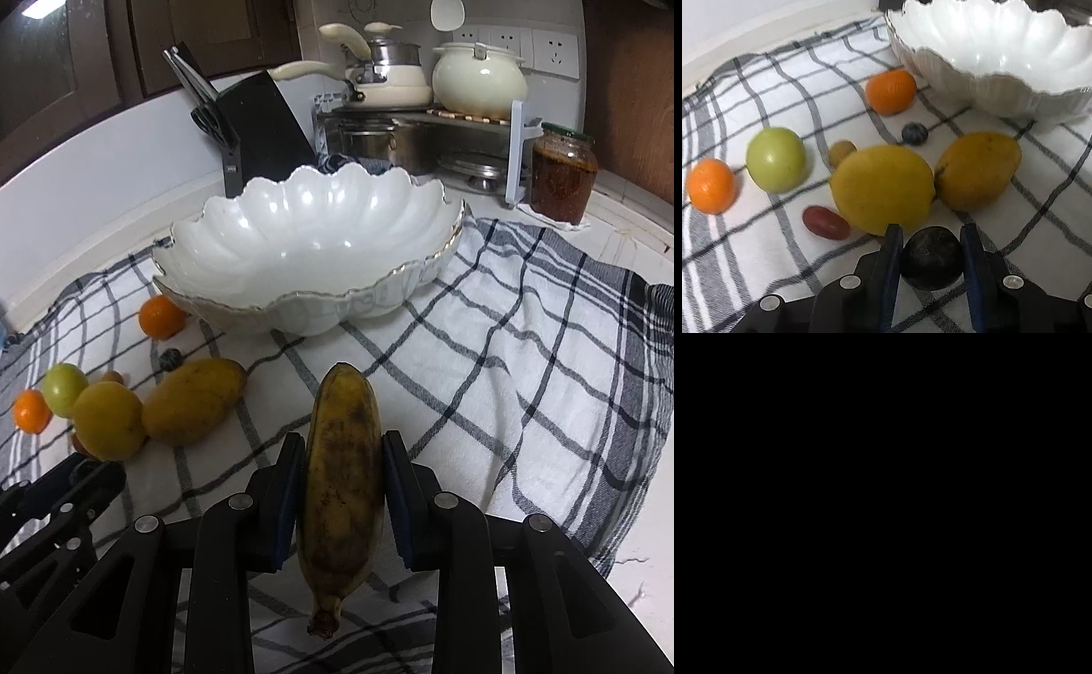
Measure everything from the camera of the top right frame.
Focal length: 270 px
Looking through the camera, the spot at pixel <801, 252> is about 7 inches away.
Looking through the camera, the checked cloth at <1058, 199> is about 7 inches away.
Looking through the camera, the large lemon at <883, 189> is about 6 inches away.
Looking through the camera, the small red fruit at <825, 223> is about 7 inches away.
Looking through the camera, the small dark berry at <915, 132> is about 9 inches away.
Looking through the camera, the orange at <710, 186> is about 7 inches away.
